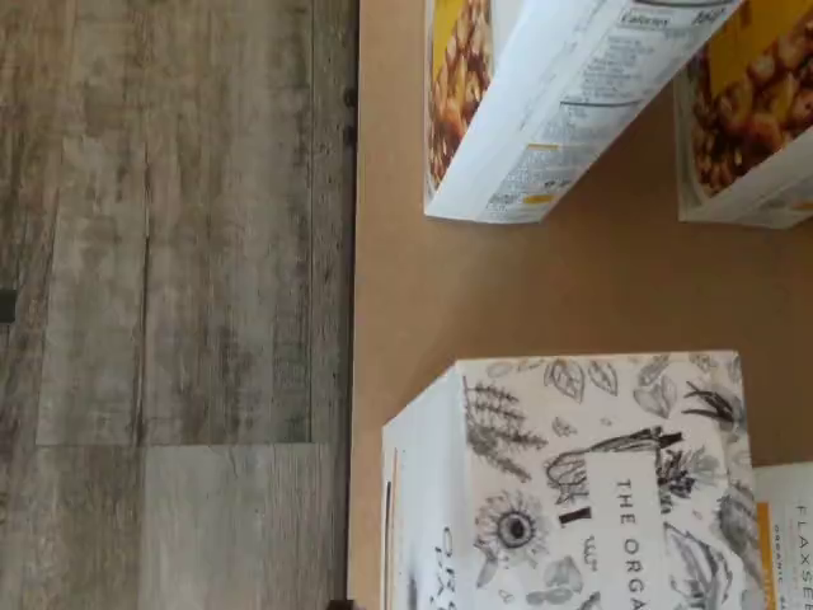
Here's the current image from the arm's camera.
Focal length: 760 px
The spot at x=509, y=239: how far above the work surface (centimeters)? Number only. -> 0.0
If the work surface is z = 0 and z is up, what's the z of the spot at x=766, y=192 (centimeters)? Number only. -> 4.4
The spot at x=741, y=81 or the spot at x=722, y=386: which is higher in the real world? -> spot at x=722, y=386
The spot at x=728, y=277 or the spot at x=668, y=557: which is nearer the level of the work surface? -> spot at x=728, y=277
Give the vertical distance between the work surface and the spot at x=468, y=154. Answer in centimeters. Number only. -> 7.4
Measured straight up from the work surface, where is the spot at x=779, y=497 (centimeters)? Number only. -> 7.3
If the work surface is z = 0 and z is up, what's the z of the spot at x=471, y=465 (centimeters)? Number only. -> 18.2
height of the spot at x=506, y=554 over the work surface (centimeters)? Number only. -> 18.4
